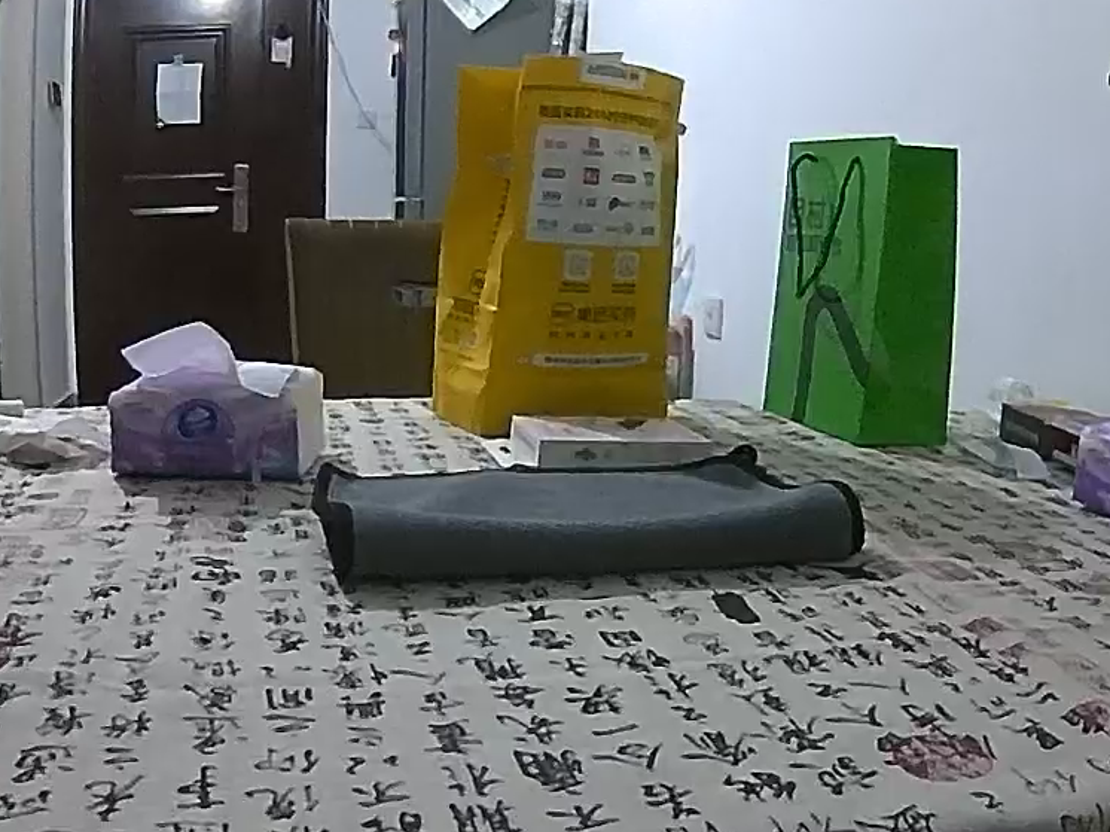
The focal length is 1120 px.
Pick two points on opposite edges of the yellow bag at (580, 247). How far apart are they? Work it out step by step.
Physical span ~ 18.8 cm
Opposite edges: (444, 240), (670, 253)
Apparent span = sqrt((670 - 444)**2 + (253 - 240)**2) = 226 px
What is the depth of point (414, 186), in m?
3.36
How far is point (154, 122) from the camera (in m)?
4.57
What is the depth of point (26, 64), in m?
3.96
